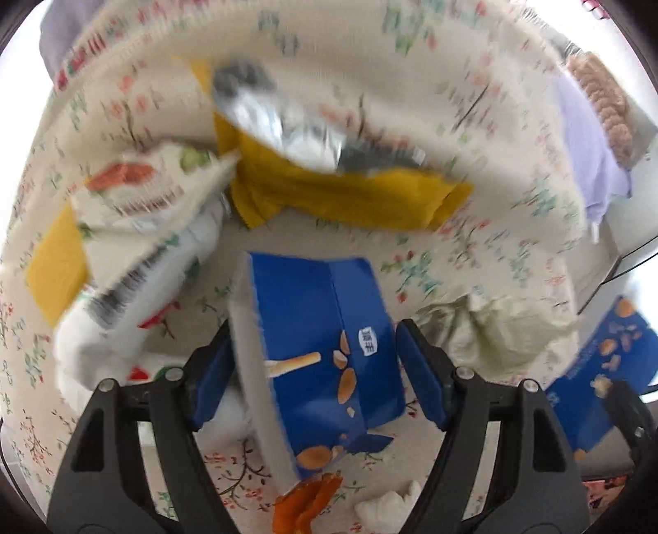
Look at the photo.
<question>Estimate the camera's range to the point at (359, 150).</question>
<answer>9.0cm</answer>
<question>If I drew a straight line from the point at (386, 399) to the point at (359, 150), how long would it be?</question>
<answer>10.4cm</answer>
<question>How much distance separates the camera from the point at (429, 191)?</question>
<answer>9.9cm</answer>
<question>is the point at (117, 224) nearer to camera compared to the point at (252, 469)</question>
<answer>Yes</answer>
